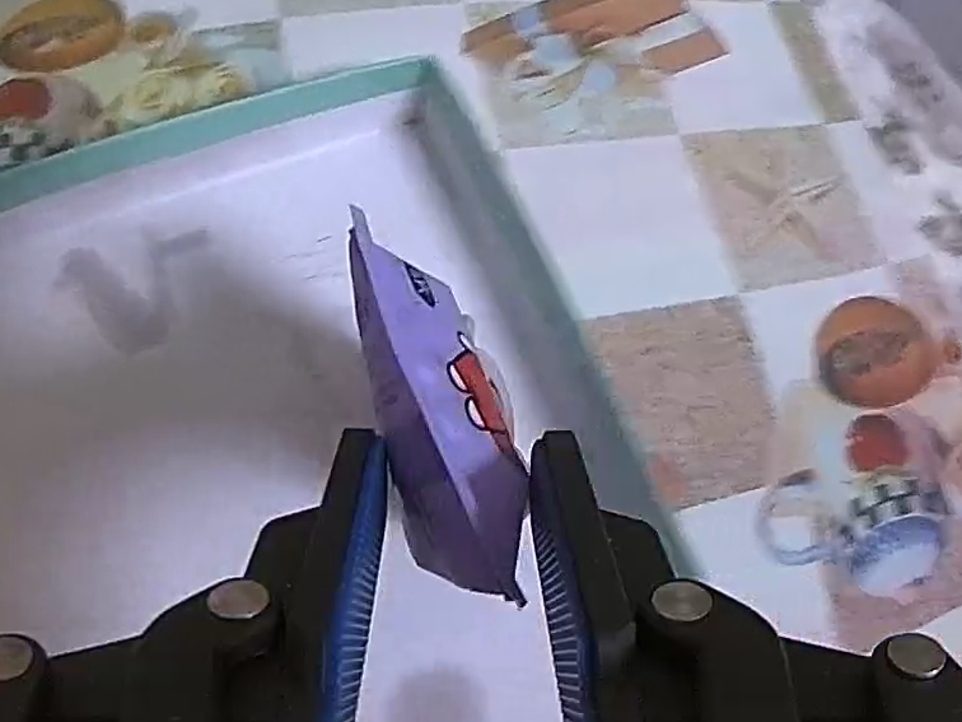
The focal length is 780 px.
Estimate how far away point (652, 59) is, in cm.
27.9
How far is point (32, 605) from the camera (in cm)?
17.0
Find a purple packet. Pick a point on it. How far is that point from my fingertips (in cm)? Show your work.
Where the fingertips would meet: at (453, 461), depth ~ 12.9 cm
Purple packet: at (442, 432), depth ~ 11.3 cm
Ahead = object depth - fingertip depth = 11.3 - 12.9 = -1.6 cm
Right of the fingertips ~ -0.2 cm
Down from the fingertips ~ -0.9 cm
Straight-line distance = sqrt(ahead**2 + right**2 + down**2) = sqrt((-1.6)**2 + (-0.2)**2 + (-0.9)**2) = 1.8 cm
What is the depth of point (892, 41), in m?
0.308
